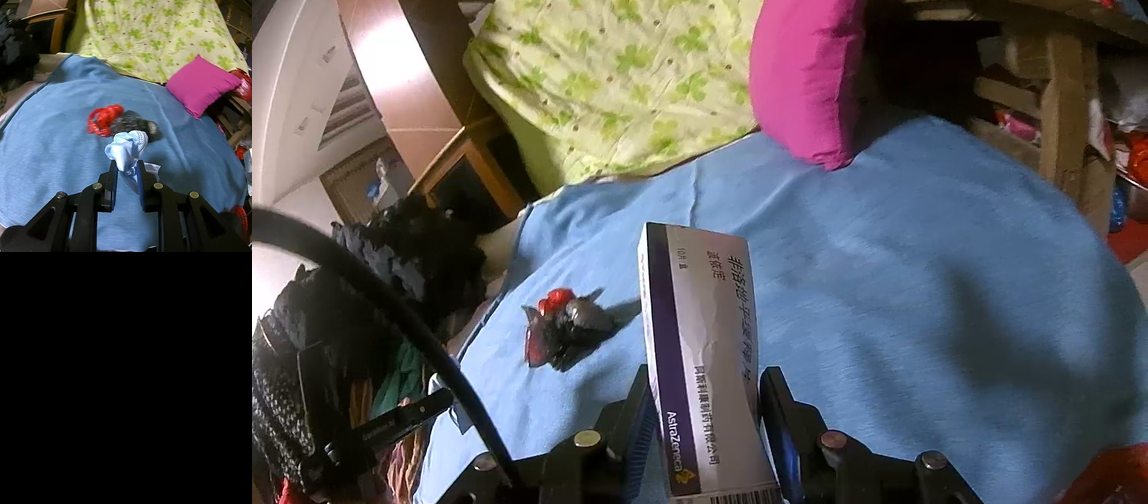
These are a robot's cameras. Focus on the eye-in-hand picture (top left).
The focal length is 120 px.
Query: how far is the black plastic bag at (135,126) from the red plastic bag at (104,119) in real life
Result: 86 millimeters
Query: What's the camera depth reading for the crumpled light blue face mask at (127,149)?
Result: 120 millimeters
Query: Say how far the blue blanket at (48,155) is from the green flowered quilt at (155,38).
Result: 1081 millimeters
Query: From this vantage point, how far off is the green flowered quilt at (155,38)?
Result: 797 millimeters
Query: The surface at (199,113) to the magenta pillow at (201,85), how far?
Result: 150 millimeters
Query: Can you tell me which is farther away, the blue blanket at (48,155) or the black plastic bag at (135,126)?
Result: the black plastic bag
